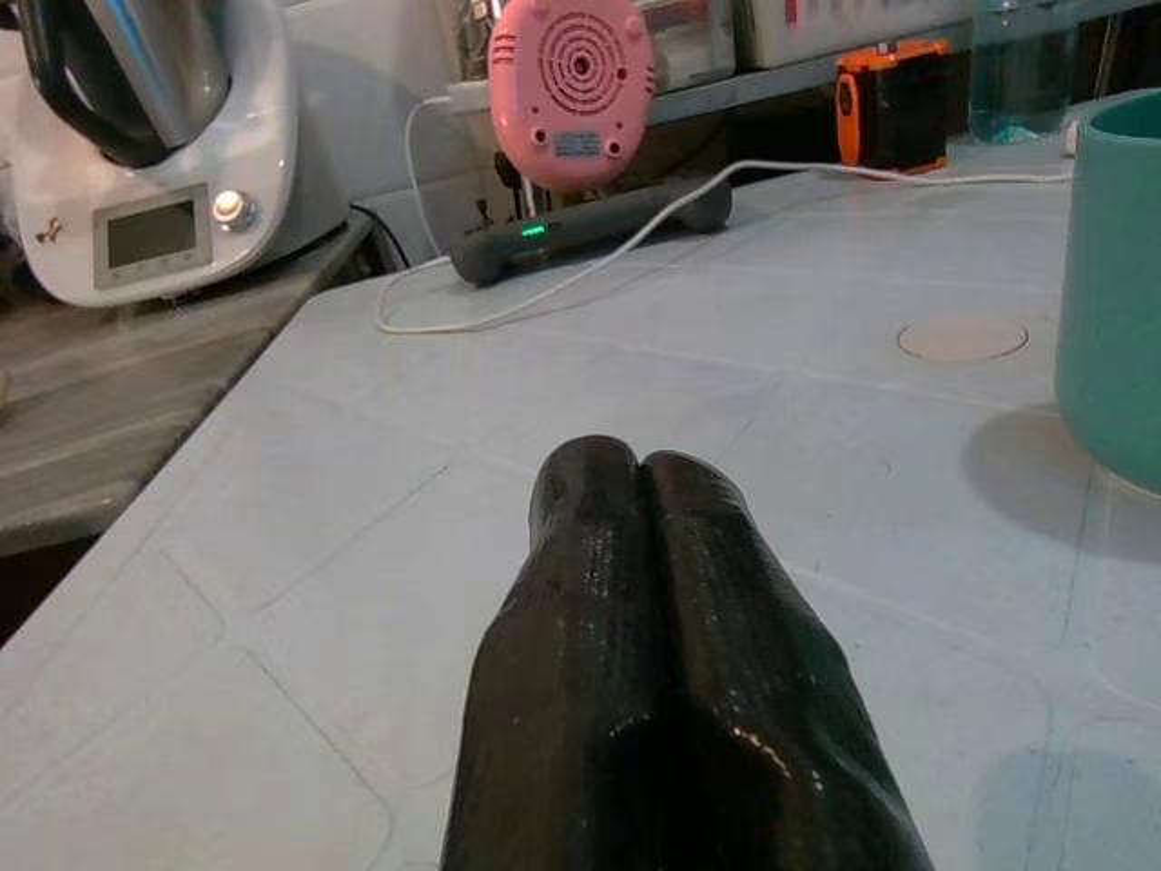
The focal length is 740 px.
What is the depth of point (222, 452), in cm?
36.7
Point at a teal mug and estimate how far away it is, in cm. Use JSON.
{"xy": [1111, 318], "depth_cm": 18.0}
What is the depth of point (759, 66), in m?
0.613
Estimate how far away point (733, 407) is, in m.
0.290
